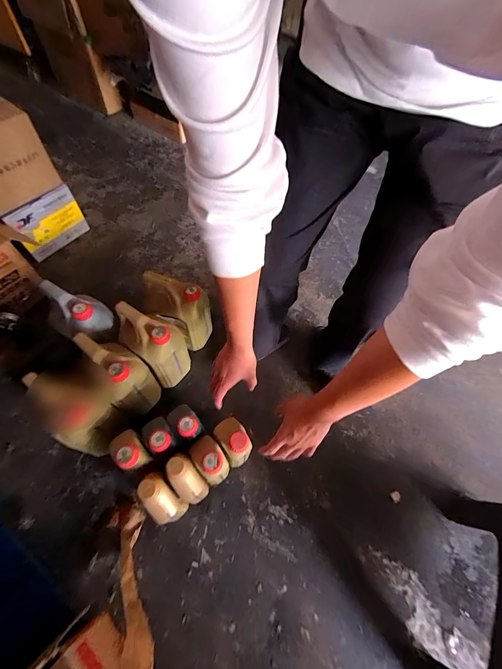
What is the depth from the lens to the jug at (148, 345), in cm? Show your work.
Edge pixels: (118, 302), (187, 375)
Actual size parallel to the image plane: about 29.2 cm
Apparent size = sqrt((187 - 118)^2 + (375 - 302)^2) = 100 px
Focal length: about 290 px
Depth = focal length * actual size / apparent size = 290 * 29.2 / 100 = 84.7 cm
